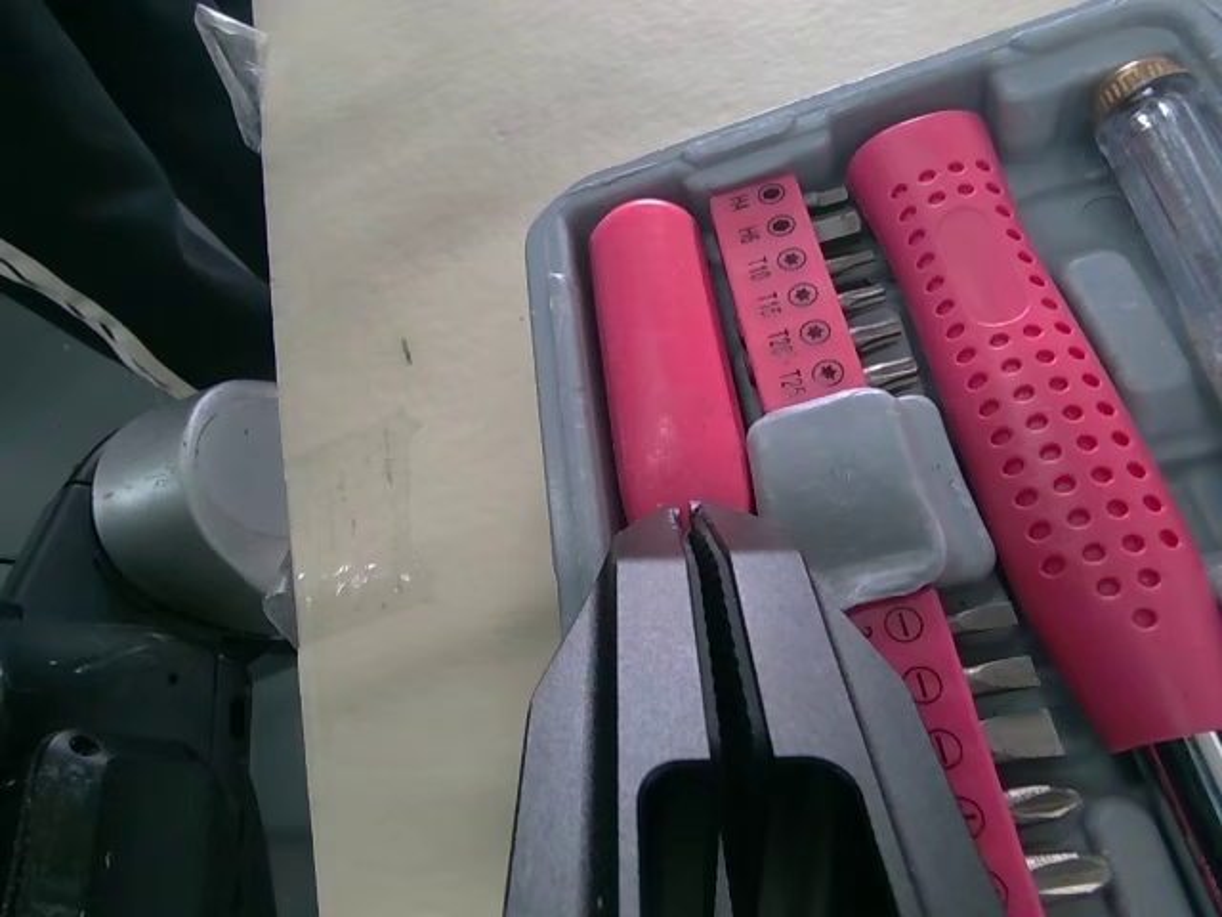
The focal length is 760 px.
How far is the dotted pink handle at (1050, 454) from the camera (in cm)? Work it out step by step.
Real span ≈ 9.9 cm
Opposite edges: (895, 126), (1184, 736)
Apparent span = √((1184 - 895)² + (736 - 126)²) = 675 px
Depth = focal length × real span / apparent span = 760 × 9.9 / 675 = 11.1 cm
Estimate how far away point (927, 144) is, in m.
0.124
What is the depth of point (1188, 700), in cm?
8.7
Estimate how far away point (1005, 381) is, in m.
0.106
